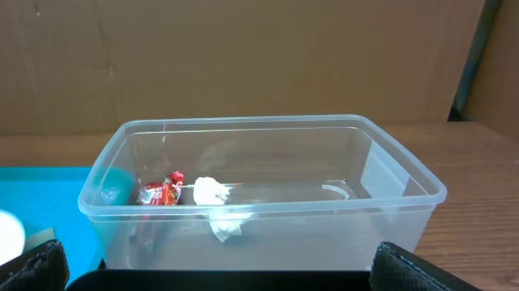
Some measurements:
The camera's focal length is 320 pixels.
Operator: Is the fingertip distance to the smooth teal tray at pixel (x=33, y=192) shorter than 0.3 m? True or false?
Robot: False
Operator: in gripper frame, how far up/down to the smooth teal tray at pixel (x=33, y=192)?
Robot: Down: 0.177 m
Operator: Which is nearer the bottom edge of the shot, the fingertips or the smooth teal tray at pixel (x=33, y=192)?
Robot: The fingertips
